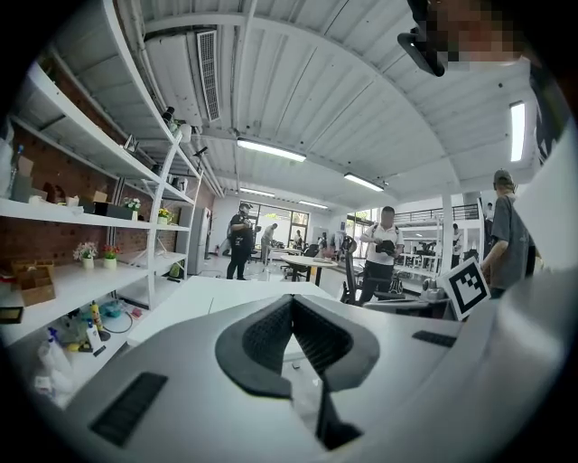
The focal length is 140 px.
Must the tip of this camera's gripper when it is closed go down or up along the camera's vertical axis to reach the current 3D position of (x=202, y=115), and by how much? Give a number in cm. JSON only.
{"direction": "up", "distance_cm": 170.2}

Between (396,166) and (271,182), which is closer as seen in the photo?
(396,166)

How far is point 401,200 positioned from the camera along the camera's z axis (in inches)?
134.39

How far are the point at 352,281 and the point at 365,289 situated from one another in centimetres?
72.0

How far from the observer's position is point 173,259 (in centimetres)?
141.1

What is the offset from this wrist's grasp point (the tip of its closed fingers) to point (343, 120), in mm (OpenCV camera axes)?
(806, -1679, 1527)

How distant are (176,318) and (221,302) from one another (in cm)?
20.0

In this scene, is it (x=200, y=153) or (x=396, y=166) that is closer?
(x=200, y=153)

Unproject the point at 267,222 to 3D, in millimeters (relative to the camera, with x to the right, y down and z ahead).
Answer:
(-748, -258, 4717)

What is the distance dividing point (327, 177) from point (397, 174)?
1748 millimetres

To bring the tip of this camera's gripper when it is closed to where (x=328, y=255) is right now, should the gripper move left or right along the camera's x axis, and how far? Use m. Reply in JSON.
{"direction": "right", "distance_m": 0.646}

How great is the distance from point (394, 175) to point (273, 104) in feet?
9.507

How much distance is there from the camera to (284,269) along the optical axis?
4.380 metres

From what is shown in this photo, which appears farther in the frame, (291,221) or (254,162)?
(291,221)

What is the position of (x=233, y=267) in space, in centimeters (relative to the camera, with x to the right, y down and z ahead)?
(-109.4, 74.6, 251.5)

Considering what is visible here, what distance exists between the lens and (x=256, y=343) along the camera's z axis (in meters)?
0.063

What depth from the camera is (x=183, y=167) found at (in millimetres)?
1533

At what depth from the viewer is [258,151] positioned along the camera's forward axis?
8.846 feet

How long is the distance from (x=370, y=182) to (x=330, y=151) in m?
1.123

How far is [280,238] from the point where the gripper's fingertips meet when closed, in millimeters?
4539

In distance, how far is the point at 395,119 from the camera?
4.358ft

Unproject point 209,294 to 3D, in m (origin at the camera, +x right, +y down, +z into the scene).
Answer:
(-0.362, 0.298, 0.538)

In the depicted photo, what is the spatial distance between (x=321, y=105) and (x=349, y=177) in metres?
1.545

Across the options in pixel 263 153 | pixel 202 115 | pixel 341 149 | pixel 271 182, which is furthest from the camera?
pixel 271 182

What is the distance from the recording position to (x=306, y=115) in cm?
166.3

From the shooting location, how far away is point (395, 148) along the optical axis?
1.880m

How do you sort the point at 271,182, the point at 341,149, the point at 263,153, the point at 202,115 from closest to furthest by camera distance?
the point at 202,115 < the point at 341,149 < the point at 263,153 < the point at 271,182
